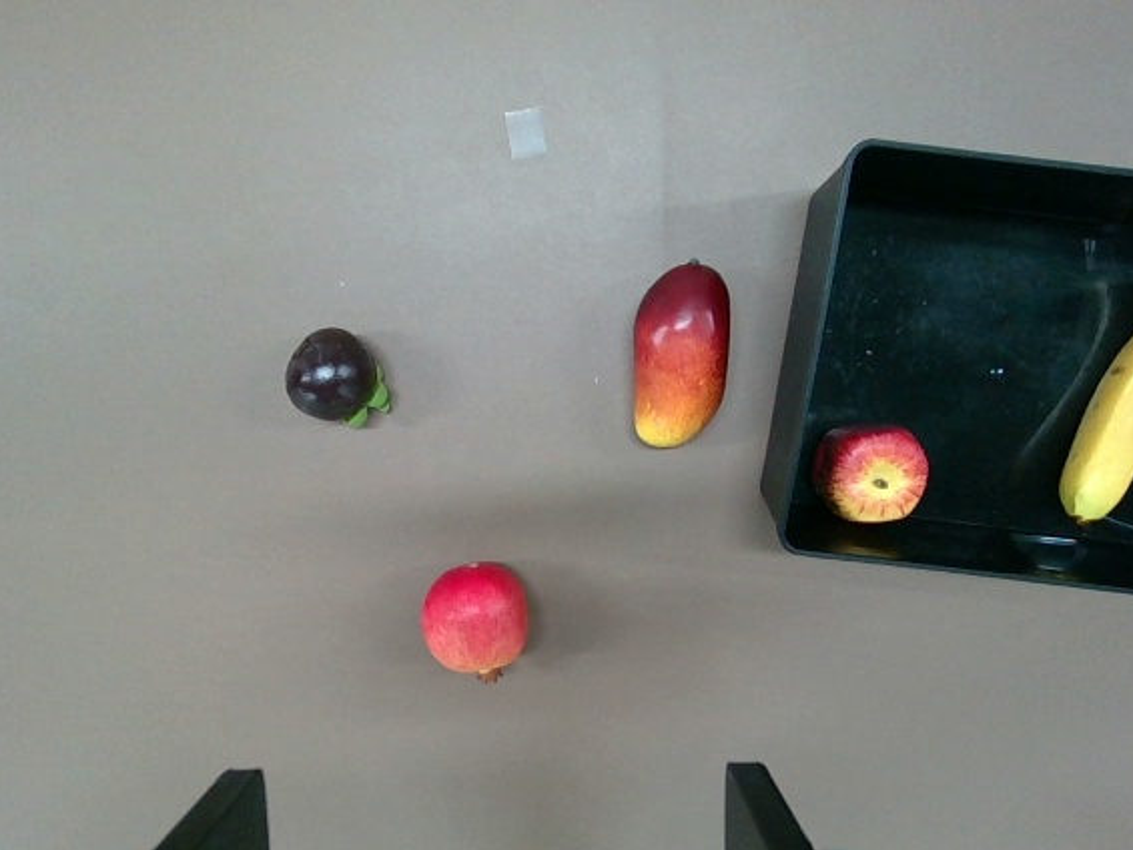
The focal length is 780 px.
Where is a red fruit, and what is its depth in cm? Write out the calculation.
Pixel: (476, 620)
Endpoints: (476, 564), (476, 674)
Span in the image = 674 − 564 = 110 px
True span ≈ 7.6 cm
Distance = focal length × true span ÷ span in the image = 780 × 7.6 ÷ 110 = 53.9 cm
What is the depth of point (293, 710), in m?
0.62
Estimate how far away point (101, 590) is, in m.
0.60
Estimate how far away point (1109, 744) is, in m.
0.60
